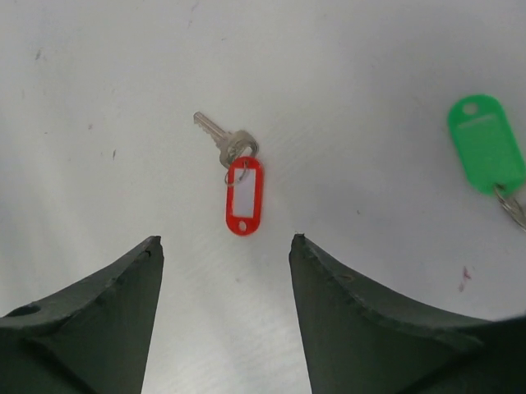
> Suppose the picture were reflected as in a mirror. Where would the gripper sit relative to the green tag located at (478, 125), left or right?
right
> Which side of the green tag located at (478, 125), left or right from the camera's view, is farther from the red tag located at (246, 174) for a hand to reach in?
right
